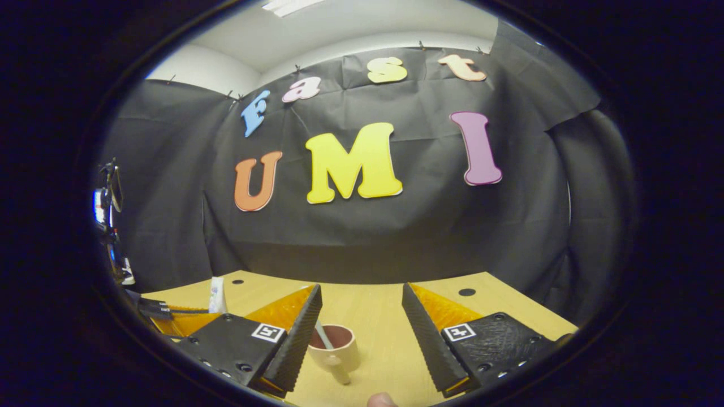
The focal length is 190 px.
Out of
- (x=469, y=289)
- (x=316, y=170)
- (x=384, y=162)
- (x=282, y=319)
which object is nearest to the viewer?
(x=282, y=319)

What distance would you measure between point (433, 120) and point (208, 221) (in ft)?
4.210

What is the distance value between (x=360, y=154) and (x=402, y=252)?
427 millimetres

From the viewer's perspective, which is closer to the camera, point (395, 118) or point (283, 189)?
point (395, 118)

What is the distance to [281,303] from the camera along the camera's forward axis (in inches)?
3.92

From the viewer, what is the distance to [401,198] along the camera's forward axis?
0.587m

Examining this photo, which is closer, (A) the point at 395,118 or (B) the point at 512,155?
(B) the point at 512,155

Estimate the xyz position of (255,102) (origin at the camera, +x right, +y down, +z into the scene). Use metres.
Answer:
(-0.804, -0.891, 0.933)

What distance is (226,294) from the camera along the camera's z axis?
438mm

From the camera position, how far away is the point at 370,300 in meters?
0.481

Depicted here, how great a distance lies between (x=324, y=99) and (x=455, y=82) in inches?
25.74

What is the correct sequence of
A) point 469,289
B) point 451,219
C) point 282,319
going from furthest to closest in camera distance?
1. point 451,219
2. point 469,289
3. point 282,319

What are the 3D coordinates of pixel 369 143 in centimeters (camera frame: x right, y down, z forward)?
(2.1, -28.2, 65.2)

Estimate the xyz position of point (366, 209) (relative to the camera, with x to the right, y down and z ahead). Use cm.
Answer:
(0.9, 0.3, 62.2)

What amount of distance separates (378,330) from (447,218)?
421 millimetres

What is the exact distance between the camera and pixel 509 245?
18.67 inches

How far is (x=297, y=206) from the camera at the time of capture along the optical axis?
704 mm

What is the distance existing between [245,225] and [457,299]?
0.925 metres

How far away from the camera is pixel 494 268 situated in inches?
19.52

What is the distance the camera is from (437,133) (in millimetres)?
565

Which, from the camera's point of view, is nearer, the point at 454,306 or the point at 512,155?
the point at 454,306

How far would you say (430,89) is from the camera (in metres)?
0.598

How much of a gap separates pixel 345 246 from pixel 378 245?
0.111 m
